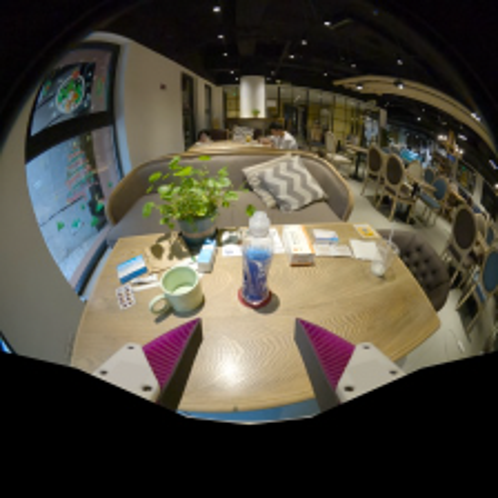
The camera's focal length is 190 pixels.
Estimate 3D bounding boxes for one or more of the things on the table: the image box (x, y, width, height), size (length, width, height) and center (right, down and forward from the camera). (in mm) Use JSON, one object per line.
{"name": "green mug", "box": [149, 267, 53, 46], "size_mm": [154, 104, 75], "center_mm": [-191, 105, 472]}

